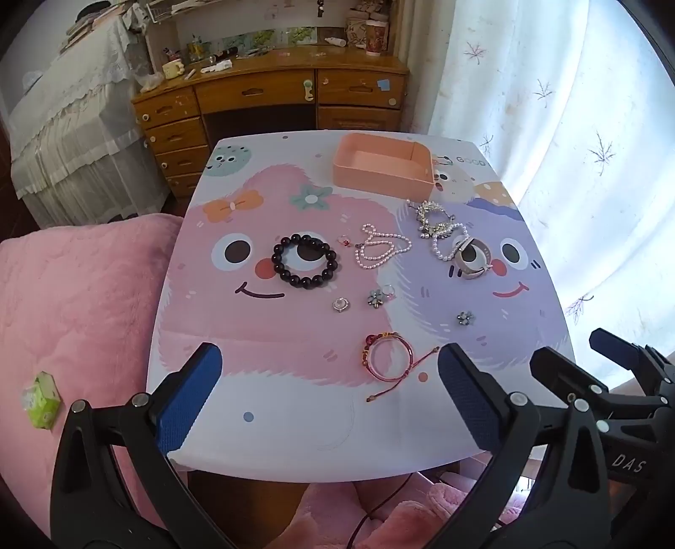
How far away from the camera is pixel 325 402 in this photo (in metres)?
0.27

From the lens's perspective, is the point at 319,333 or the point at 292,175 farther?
the point at 292,175

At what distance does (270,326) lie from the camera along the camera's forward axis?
1.057 ft

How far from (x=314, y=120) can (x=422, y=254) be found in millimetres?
901

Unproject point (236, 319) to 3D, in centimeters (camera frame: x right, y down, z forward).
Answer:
(-12.7, 7.3, 32.5)

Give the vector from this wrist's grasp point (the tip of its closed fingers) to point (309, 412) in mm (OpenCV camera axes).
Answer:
(-26, 137, 136)

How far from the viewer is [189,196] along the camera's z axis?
4.213 ft

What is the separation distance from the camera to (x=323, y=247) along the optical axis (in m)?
0.37

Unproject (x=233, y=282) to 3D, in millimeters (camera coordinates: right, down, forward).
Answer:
(-140, 25, 355)

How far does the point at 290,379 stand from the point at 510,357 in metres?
0.31

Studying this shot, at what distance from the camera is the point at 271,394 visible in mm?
277

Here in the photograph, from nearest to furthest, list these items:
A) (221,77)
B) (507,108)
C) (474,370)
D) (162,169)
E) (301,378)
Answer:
1. (474,370)
2. (301,378)
3. (507,108)
4. (221,77)
5. (162,169)

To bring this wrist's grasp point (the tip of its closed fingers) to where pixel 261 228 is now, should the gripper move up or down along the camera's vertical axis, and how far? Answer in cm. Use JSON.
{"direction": "up", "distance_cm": 9.3}

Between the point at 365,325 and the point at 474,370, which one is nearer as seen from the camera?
the point at 474,370

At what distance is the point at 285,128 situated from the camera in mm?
1055

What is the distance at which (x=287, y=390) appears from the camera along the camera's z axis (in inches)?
11.04

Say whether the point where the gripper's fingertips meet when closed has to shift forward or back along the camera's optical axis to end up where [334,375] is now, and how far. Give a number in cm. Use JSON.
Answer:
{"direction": "forward", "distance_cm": 16.0}

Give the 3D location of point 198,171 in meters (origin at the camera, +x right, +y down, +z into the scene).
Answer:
(-0.680, -0.478, 1.150)

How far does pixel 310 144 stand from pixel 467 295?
1.451ft

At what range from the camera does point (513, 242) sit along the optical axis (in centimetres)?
40.0

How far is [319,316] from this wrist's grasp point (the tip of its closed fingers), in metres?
0.20

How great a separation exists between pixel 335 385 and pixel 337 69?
0.98 m

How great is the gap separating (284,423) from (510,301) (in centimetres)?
37.1

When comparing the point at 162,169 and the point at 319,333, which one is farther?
the point at 162,169

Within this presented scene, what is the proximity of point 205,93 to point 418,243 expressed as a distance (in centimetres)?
102.6

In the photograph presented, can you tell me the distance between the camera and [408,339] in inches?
12.34

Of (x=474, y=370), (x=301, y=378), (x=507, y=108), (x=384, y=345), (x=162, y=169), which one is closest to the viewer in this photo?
(x=474, y=370)
